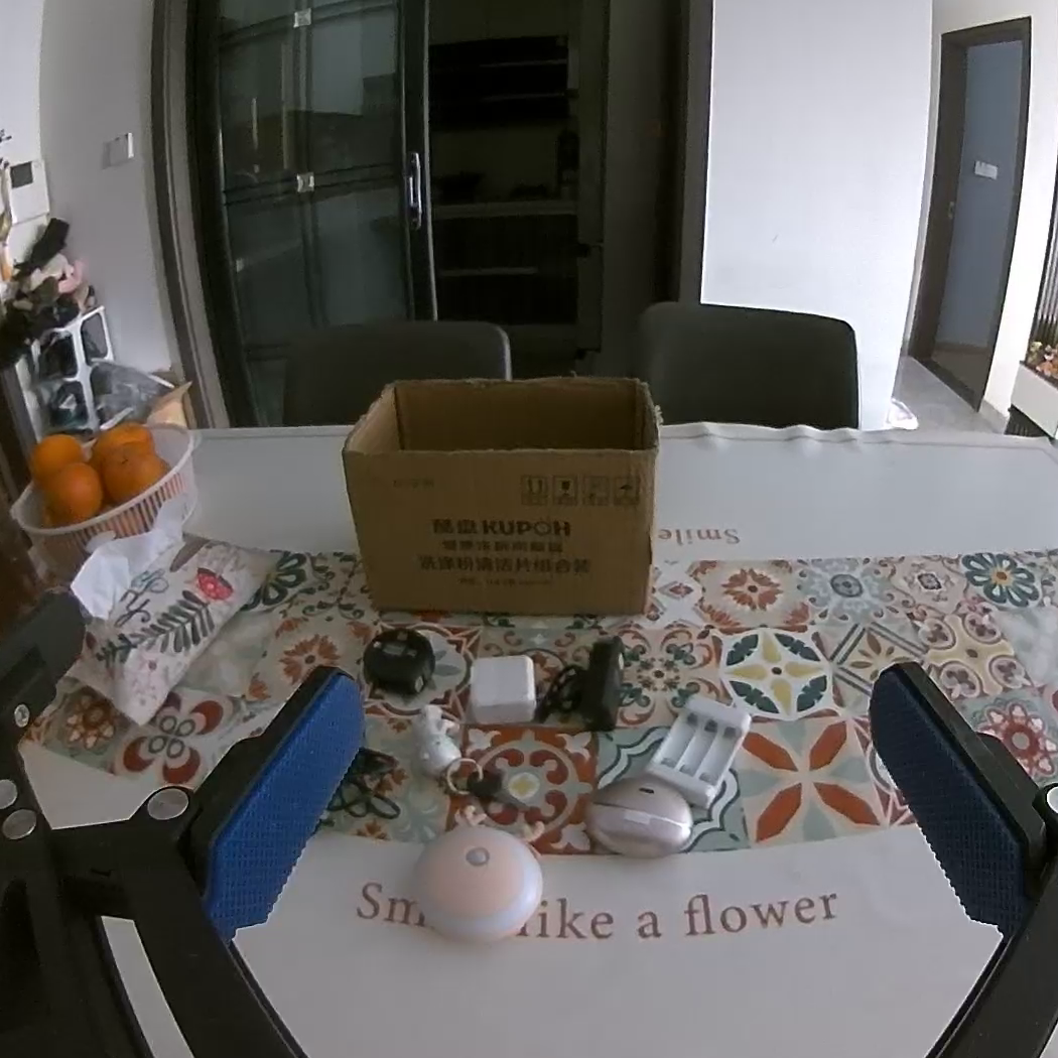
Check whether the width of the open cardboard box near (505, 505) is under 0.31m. yep
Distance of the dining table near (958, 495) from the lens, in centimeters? 68.3cm or so.
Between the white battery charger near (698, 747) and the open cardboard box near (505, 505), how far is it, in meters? roughly 0.215m
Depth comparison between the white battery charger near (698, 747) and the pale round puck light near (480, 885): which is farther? Farther: the white battery charger
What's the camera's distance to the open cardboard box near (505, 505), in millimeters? Roughly 439mm from the viewpoint.
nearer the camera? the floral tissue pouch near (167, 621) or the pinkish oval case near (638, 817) The pinkish oval case.
